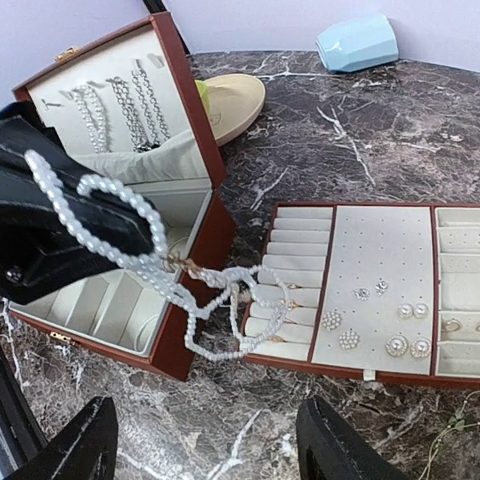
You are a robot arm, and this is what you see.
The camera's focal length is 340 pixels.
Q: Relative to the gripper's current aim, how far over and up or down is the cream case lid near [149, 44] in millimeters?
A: left 51, up 129
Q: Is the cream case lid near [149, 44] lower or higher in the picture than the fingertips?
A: Higher
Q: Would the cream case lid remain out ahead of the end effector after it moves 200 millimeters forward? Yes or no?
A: Yes
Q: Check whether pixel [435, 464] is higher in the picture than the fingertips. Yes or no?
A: No
